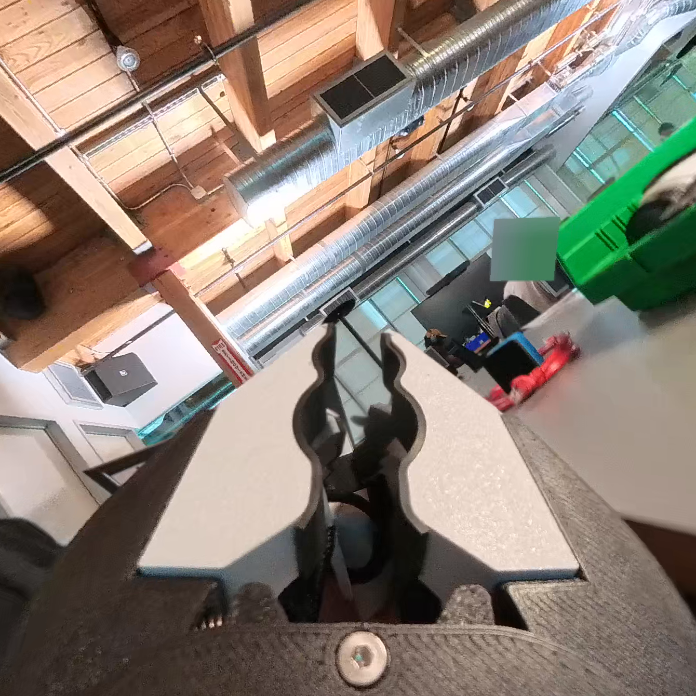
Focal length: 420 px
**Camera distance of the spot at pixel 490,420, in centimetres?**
Roughly 9.3 centimetres.

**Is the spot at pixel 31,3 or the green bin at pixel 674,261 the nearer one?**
Looks like the green bin at pixel 674,261.

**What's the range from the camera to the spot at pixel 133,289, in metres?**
I'd estimate 3.419 metres.

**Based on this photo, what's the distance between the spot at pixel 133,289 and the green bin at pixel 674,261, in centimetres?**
Around 368.5 centimetres.

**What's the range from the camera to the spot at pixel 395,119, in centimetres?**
331.6 centimetres or so.

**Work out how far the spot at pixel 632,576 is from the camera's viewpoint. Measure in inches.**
It's 2.4 inches away.

